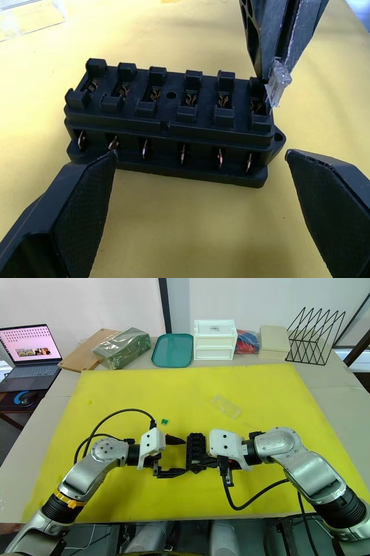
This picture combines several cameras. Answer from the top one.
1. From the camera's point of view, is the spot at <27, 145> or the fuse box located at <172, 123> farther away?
The spot at <27, 145>.
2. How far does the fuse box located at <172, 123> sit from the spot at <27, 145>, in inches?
~3.2 in.
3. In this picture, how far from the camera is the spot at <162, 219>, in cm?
~10.7 cm.
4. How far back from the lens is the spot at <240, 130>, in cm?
~10.2 cm.
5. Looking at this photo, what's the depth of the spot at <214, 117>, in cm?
~10.1 cm.
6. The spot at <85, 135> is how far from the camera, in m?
~0.112 m.
